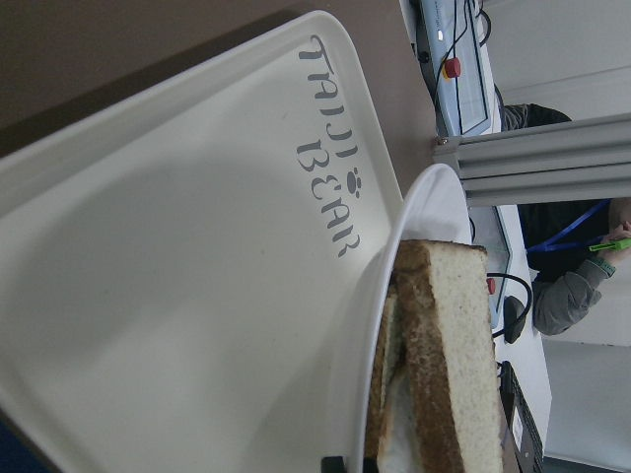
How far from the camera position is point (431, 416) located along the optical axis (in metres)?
0.169

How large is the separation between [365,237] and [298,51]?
0.424 ft

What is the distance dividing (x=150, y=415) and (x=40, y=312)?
6.0cm

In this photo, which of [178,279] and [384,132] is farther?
[384,132]

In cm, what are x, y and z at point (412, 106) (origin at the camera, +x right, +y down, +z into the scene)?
(8.4, -11.5, 39.8)

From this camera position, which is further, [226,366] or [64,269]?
[226,366]

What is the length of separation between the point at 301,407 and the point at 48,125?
0.609ft

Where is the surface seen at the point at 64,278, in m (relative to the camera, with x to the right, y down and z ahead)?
(-0.086, 0.013, 0.156)

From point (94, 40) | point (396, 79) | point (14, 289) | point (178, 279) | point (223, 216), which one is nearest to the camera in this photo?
point (14, 289)

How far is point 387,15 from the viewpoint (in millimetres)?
367

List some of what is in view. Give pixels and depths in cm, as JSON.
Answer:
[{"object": "tray", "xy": [198, 295], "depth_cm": 20.2}]

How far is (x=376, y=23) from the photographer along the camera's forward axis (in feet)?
1.150

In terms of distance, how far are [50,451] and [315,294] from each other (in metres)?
0.157

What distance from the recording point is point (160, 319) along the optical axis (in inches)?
7.30

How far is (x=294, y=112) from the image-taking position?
0.859 ft

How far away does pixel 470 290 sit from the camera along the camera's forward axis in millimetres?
210

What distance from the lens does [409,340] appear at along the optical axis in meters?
0.176

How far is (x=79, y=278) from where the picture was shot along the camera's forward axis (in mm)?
160
